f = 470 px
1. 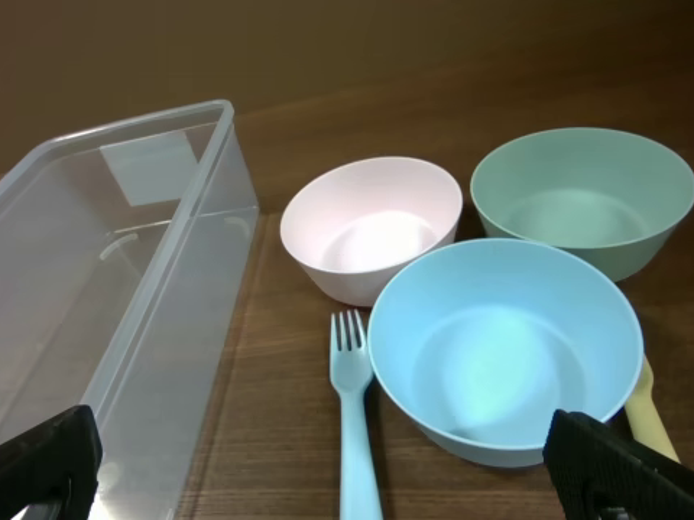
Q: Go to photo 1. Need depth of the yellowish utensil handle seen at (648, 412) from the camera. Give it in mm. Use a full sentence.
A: The yellowish utensil handle seen at (648, 412) is at a depth of 221 mm.
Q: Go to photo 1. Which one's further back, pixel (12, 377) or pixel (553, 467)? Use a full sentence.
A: As for pixel (12, 377) and pixel (553, 467), the farther away is pixel (12, 377).
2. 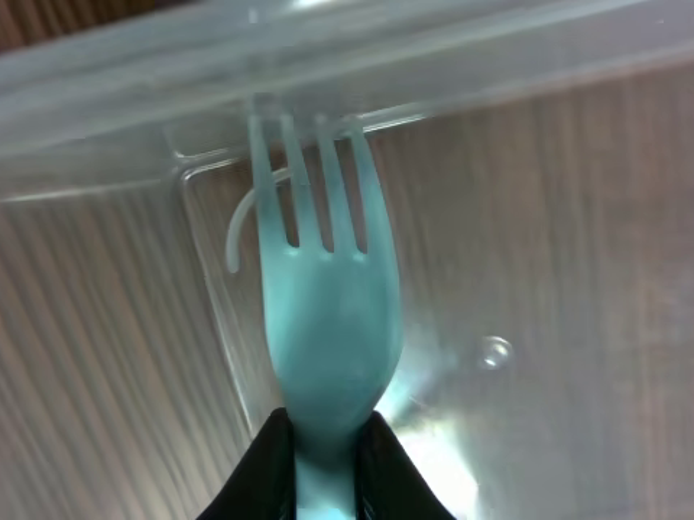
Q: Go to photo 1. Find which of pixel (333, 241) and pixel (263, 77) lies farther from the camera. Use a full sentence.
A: Of the two, pixel (333, 241) and pixel (263, 77), the farther is pixel (263, 77).
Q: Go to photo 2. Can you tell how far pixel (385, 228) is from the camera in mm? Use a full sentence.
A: Along the camera's viewing axis, pixel (385, 228) is 135 mm out.
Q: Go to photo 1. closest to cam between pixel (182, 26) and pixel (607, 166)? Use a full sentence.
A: In the comparison between pixel (182, 26) and pixel (607, 166), the closer to the camera is pixel (607, 166).
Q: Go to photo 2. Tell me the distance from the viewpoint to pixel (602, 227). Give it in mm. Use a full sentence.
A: Pixel (602, 227) sits 147 mm from the camera.
